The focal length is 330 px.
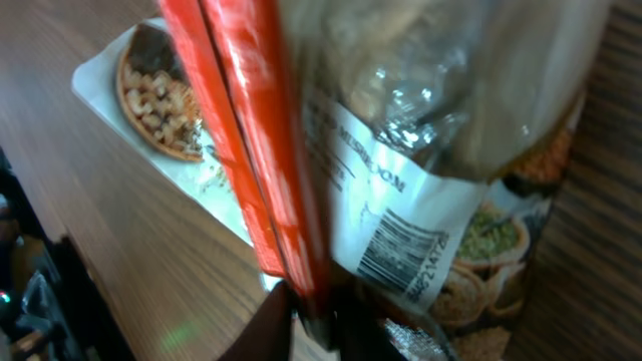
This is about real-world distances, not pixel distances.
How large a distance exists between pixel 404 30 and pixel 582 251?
6.4 cm

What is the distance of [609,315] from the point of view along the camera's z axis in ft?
0.234

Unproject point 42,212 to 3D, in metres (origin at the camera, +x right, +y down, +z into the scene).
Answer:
(-0.315, 0.038, 0.368)

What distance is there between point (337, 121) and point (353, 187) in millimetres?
13

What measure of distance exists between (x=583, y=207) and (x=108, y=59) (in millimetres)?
125

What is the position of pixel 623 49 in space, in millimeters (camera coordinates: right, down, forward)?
(60, -26, 64)

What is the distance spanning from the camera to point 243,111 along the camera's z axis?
57mm

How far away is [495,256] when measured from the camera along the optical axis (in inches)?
2.51

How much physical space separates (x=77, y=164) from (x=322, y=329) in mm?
276

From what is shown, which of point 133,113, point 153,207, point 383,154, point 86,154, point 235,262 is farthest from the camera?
point 86,154

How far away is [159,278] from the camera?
0.205 m

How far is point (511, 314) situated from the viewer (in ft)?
0.242

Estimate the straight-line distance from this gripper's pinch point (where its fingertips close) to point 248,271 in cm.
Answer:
6.2

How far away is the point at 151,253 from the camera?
0.207m

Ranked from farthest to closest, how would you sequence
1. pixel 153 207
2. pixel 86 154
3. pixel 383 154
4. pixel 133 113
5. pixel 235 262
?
1. pixel 86 154
2. pixel 153 207
3. pixel 235 262
4. pixel 133 113
5. pixel 383 154

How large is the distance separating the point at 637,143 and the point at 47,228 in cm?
47.9

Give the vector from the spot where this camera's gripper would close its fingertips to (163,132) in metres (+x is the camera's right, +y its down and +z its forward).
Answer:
(-0.048, -0.049, 0.007)

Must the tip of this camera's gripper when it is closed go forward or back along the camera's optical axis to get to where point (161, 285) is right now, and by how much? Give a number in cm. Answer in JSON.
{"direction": "forward", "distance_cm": 11.0}

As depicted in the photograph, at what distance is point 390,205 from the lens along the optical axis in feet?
0.199

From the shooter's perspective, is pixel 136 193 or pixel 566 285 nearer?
pixel 566 285

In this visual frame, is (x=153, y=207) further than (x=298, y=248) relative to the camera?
Yes

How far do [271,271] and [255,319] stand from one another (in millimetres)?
16

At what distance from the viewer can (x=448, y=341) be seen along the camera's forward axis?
0.075m

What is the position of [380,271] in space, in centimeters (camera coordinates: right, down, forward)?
(1.3, 2.0, 7.0)

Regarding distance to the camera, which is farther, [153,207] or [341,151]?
[153,207]

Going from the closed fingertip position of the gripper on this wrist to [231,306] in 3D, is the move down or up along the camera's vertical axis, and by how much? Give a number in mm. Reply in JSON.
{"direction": "down", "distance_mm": 28}

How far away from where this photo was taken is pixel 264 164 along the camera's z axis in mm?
62
